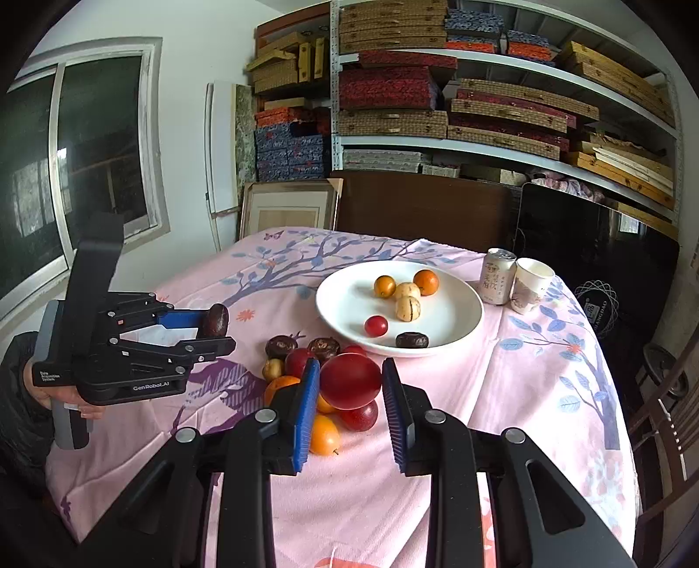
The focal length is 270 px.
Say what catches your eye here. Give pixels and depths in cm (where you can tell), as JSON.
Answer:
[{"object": "paper cup", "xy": [531, 284], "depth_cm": 37.0}, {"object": "can", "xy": [497, 276], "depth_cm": 41.3}, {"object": "red cherry tomato", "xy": [376, 326], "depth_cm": 35.4}, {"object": "dark fruit", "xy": [412, 340], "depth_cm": 31.2}, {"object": "white plate", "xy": [459, 332]}]

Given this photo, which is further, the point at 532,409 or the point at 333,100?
the point at 333,100

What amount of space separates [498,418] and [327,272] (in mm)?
422

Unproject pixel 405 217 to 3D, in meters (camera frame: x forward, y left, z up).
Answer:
(1.220, -0.255, 0.382)

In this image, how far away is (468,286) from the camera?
1.401 feet

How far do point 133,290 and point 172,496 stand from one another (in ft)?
4.89

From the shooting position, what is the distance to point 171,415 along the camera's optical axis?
0.24 m

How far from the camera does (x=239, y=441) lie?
6.2 centimetres

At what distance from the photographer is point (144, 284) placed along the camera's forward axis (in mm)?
1106

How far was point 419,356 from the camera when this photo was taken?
337 mm

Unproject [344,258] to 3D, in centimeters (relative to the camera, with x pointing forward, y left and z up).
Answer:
(61.9, 1.6, 9.3)

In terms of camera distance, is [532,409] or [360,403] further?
[532,409]

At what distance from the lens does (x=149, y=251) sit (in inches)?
43.30

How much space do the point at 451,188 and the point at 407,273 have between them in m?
0.80

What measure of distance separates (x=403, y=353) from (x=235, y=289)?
0.36 m

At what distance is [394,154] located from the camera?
1165 millimetres

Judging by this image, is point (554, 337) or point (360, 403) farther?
point (554, 337)

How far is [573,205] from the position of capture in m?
0.77
